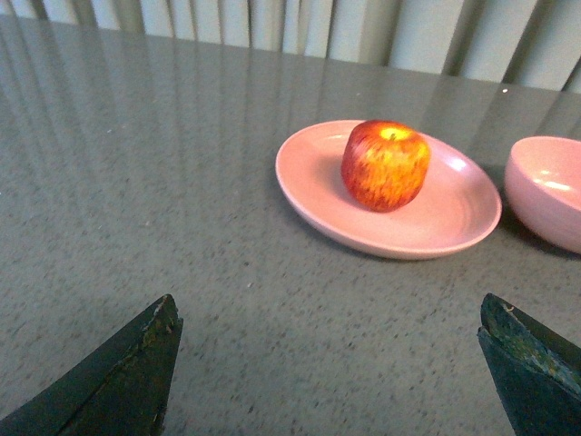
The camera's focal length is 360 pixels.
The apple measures 2.6 inches across.
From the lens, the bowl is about 10.4 inches away.
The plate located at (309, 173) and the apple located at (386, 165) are 3.5 inches apart.
